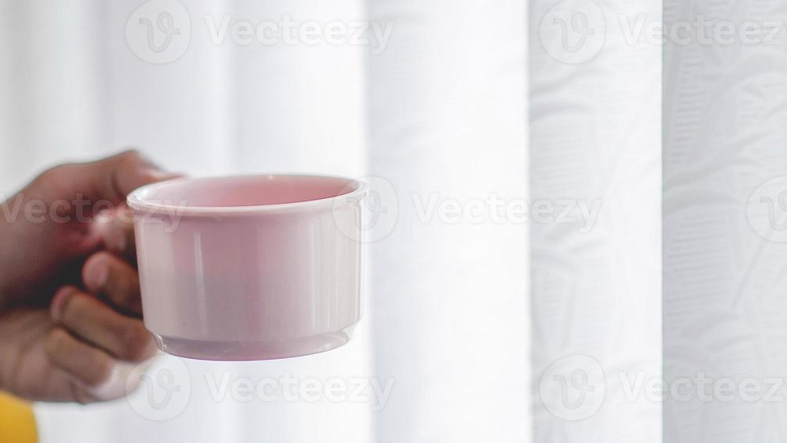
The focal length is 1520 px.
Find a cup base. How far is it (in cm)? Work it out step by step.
Pixel: (252, 347)
Endpoints: (163, 349), (351, 336)
Apparent span = sqrt((351 - 163)^2 + (349 - 336)^2) = 188 px
Physical span: about 6.9 cm
Distance = focal length * physical span / apparent span = 1520 * 6.9 / 188 = 55.8 cm
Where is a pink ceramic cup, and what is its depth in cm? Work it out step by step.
Pixel: (248, 264)
Endpoints: (138, 266), (358, 264)
Apparent span = sqrt((358 - 138)^2 + (266 - 264)^2) = 220 px
Physical span: about 8.0 cm
Distance = focal length * physical span / apparent span = 1520 * 8.0 / 220 = 55.3 cm
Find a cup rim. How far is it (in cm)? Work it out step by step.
Pixel: (241, 210)
Endpoints: (126, 203), (367, 191)
Apparent span = sqrt((367 - 126)^2 + (203 - 191)^2) = 241 px
Physical span: about 8.7 cm
Distance = focal length * physical span / apparent span = 1520 * 8.7 / 241 = 54.9 cm
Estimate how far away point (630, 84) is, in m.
0.595
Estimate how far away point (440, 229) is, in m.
0.701
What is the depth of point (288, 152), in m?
0.793
